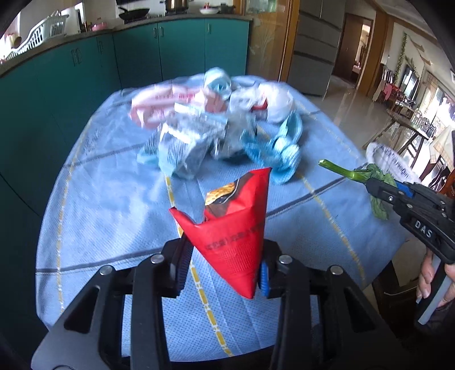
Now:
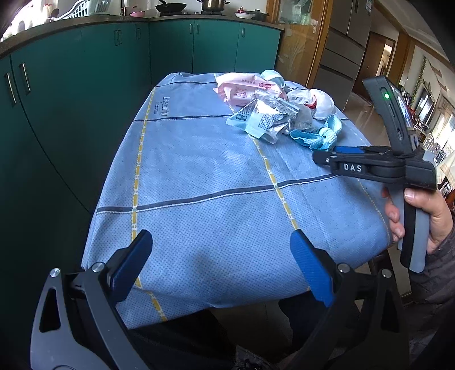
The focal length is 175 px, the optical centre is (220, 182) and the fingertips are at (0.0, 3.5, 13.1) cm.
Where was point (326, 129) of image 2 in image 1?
[281, 141]
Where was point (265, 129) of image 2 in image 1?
[175, 163]
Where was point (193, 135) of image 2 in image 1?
[109, 180]
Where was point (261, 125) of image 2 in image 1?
[170, 159]
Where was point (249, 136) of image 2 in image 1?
[163, 173]
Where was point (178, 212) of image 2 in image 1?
[86, 277]
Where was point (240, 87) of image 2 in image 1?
[156, 106]
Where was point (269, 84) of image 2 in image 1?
[191, 94]
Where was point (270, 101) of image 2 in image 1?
[179, 123]
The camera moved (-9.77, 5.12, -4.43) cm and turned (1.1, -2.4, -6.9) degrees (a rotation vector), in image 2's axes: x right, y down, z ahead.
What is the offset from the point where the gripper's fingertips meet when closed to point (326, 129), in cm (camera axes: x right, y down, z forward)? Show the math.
Match in image 1: (281, 141)
Lens distortion: too large to triangulate
Estimated depth ≈ 24.0 cm
Right of the camera ≈ 17.4 cm
Down from the camera ≈ -8.7 cm
From the fingertips = (right, down, depth) − fingertips = (17.4, -8.7, 24.0) − (0.0, 3.5, 13.1) = (17.4, -12.2, 10.9) cm
If I closed now, would that point be between the fingertips? no
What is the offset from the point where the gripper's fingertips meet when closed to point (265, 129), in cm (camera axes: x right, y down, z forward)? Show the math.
Match in image 1: (175, 163)
Lens distortion: small
Corrected for the turn = (175, 163) rotated by (-1.1, 2.4, 6.9) degrees = (185, 162)
Disparity in x = 185 − 265 = -80 px
Pixels from centre = 185 − 220 = -35 px
Depth = (focal length × move right − pixels from centre × move ahead) / disparity = (175 × (-9.77) − (-35) × (-4.43)) / (-80) = (-1709.75 − 155.05) / (-80) = -1864.8 / (-80) = 23.3 cm
Right of the camera ≈ 6.4 cm
Down from the camera ≈ -7.5 cm
From the fingertips = (right, down, depth) − fingertips = (6.4, -7.5, 23.3) − (0.0, 3.5, 13.1) = (6.4, -11.0, 10.2) cm
If I closed now, would that point be between the fingertips? no
